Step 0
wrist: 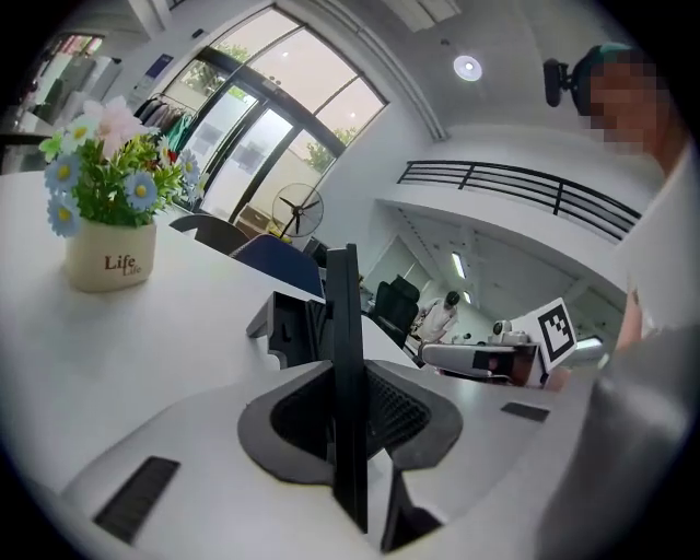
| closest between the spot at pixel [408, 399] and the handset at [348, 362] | spot at pixel [408, 399] |
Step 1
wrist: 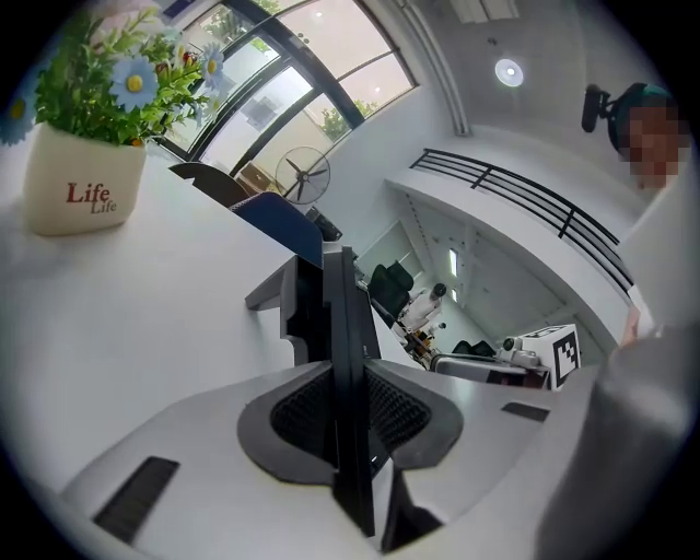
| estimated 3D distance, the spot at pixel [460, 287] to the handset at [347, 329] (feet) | 18.7 |
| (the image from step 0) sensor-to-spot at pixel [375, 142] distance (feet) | 9.3 |
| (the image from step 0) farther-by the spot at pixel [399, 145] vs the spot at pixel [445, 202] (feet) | 2.7 |
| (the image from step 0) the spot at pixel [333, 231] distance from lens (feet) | 11.1 |
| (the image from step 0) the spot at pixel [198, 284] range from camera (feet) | 0.7 |
